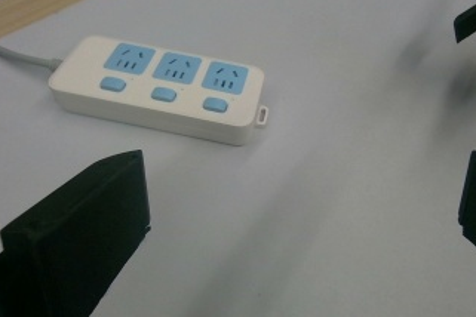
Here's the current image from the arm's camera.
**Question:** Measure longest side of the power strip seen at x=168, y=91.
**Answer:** 17.7 cm.

